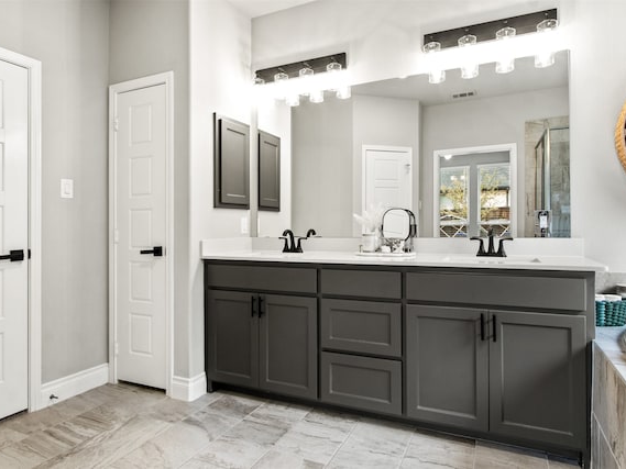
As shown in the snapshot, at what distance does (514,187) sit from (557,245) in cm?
41

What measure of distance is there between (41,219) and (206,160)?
103 cm

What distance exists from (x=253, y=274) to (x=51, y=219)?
129cm

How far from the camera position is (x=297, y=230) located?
306 centimetres

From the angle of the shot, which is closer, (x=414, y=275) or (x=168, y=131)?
(x=414, y=275)

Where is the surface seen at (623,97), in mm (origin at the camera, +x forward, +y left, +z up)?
(2197, -1699, 753)

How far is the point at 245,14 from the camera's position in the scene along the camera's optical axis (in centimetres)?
315

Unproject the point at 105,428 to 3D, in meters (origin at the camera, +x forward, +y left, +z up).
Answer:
(2.24, 1.13, -1.06)

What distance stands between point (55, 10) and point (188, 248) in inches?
66.7

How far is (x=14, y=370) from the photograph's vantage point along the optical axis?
7.73 ft

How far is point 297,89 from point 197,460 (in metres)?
2.49

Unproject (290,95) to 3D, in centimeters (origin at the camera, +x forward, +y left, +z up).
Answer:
(310, 17, 106)

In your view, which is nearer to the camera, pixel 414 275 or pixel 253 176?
pixel 414 275

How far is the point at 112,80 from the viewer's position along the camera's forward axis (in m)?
2.92

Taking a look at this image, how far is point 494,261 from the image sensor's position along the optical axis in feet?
6.52

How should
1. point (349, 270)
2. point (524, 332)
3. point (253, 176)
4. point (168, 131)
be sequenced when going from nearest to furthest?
point (524, 332)
point (349, 270)
point (168, 131)
point (253, 176)

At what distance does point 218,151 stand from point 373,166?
3.52 ft

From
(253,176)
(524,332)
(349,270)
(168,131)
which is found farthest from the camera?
(253,176)

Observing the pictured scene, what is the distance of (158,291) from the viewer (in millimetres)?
2730

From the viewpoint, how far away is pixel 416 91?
269 centimetres

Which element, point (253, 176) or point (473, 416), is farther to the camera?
point (253, 176)

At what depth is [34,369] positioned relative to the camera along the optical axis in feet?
8.00

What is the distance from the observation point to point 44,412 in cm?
243
